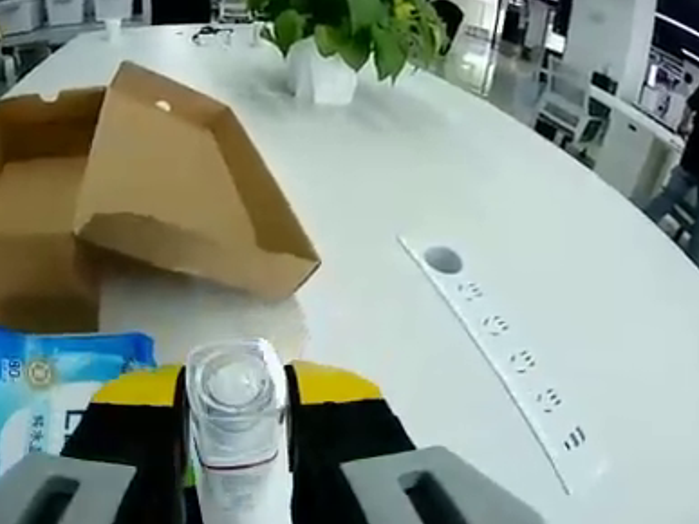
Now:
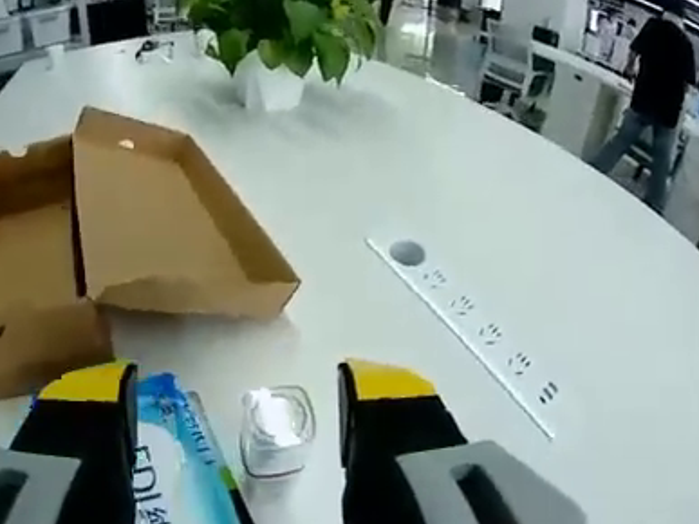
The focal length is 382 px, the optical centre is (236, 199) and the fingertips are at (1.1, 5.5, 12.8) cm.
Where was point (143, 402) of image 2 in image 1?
[107, 361]
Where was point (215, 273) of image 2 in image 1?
[228, 241]
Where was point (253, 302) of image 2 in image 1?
[262, 275]
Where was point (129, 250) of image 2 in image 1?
[135, 196]
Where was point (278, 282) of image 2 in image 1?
[292, 256]
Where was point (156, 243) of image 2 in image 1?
[168, 197]
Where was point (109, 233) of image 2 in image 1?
[119, 179]
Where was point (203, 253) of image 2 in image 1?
[218, 217]
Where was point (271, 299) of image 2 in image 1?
[284, 276]
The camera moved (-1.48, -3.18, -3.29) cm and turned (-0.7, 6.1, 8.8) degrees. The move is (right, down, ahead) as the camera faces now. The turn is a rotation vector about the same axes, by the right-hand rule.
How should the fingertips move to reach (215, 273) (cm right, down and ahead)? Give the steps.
Match in image 1: (228, 241)
Lens distortion: small
With the camera's turn undone = (228, 241) rotated by (0.7, -6.1, -8.8) degrees = (193, 240)
Parallax in y = 240 - 273 = -33 px
Pixels from centre = 240 - 199 = 41 px
Depth = (focal length * move down - pixels from centre * move ahead) / parallax = (382 * (-3.18) - 41 * (-3.29)) / (-33) = (-1214.76 - (-134.89)) / (-33) = -1079.87 / (-33) = 32.7 cm
Right of the camera: about -1.8 cm
Down from the camera: about 6.5 cm
Offset = (right, down, depth) - fingertips = (-1.8, 6.5, 32.7) - (1.1, 5.5, 12.8) = (-2.9, 1.0, 19.9) cm
Between the fingers? no
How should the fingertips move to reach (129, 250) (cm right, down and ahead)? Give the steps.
Match in image 1: (135, 196)
Lens distortion: small
With the camera's turn undone = (135, 196) rotated by (0.7, -6.1, -8.8) degrees = (91, 210)
Parallax in y = 210 - 250 = -40 px
Pixels from centre = 210 - 199 = 11 px
Depth = (focal length * move down - pixels from centre * move ahead) / parallax = (382 * (-3.18) - 11 * (-3.29)) / (-40) = (-1214.76 - (-36.19)) / (-40) = -1178.57 / (-40) = 29.5 cm
Right of the camera: about -8.6 cm
Down from the camera: about 4.0 cm
Offset = (right, down, depth) - fingertips = (-8.6, 4.0, 29.5) - (1.1, 5.5, 12.8) = (-9.7, -1.5, 16.7) cm
Between the fingers? no
